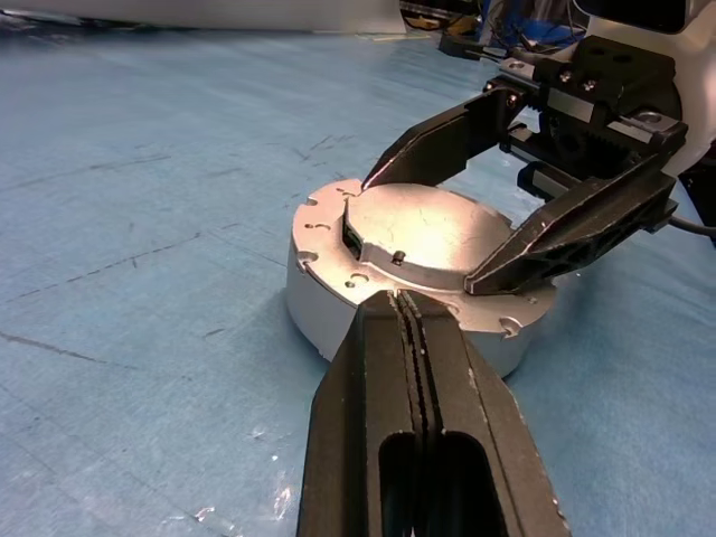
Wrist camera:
Euclidean distance the motor housing at column 326, row 309 to pixel column 460, row 141: 4 inches
the motor housing at column 326, row 309 camera distance: 5 inches
range to the lid at column 421, row 235: 6 inches
pixel column 65, row 139 distance from the lid at column 421, row 235: 10 inches
nearer of pixel column 426, row 140 and pixel column 244, row 77: pixel column 426, row 140
